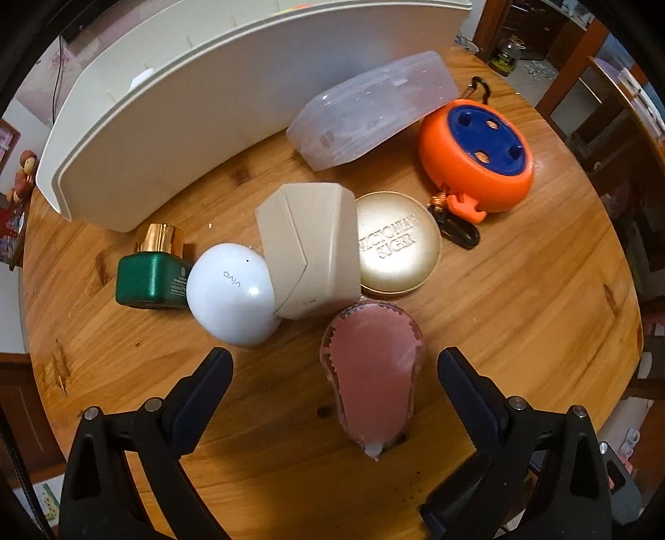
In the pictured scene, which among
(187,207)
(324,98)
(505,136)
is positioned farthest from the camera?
(187,207)

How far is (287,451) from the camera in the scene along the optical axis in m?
0.115

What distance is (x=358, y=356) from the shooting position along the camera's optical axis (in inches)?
4.25

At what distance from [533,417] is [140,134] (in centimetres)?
19.2

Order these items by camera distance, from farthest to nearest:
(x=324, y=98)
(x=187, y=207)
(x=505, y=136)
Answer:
(x=187, y=207), (x=505, y=136), (x=324, y=98)

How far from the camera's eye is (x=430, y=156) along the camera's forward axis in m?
0.118

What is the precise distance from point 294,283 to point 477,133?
12.7 centimetres

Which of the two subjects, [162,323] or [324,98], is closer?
[324,98]

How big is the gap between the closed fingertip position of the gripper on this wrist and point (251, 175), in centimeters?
11.1

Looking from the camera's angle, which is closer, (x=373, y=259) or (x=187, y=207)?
(x=373, y=259)

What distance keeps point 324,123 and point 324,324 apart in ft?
0.306

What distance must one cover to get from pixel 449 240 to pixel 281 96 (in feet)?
0.410

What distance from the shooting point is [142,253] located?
9.9 centimetres

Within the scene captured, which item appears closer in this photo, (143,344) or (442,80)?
(442,80)

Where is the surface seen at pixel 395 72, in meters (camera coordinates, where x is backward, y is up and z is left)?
(-0.086, 0.093, -0.028)

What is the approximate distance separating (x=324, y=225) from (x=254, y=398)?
0.312 feet

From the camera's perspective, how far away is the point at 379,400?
0.104 metres

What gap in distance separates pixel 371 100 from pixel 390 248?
0.222 feet

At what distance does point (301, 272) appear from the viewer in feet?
0.322

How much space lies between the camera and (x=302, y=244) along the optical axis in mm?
99

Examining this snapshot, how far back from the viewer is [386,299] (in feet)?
0.418

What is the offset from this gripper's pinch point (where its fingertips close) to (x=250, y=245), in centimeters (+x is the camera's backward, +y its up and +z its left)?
(-0.4, 5.3, 4.5)

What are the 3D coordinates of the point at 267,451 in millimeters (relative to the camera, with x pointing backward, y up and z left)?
(-115, -96, 37)

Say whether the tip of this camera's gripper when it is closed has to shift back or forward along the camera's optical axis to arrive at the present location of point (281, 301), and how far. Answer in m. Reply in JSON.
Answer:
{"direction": "back", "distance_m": 0.027}

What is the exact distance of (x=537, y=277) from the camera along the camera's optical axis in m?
0.127

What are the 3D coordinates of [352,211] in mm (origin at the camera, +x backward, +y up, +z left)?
(-103, 27, -8)

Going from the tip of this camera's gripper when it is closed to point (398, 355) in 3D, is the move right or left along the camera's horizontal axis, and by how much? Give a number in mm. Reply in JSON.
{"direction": "right", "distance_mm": 29}
